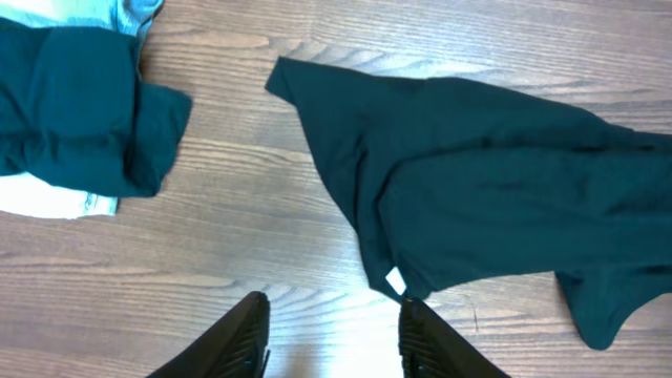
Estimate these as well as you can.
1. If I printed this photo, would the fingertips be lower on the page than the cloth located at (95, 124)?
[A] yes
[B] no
A
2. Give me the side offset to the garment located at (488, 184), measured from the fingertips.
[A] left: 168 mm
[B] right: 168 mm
B
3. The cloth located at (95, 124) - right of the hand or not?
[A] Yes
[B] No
B
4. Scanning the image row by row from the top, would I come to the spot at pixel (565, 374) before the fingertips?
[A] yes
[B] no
B
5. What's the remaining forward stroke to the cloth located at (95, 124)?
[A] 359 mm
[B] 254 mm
B
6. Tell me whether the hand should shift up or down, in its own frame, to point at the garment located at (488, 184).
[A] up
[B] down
B
